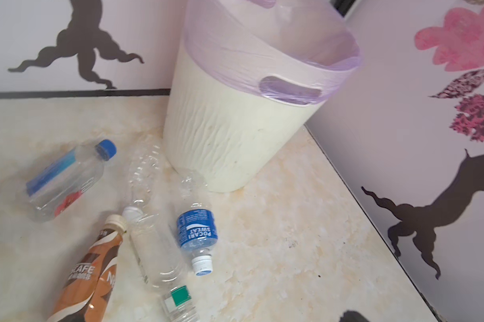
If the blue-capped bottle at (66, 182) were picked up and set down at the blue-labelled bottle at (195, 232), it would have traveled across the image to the right.
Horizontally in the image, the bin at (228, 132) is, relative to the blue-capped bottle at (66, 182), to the right.
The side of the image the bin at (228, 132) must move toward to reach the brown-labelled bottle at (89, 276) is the left.
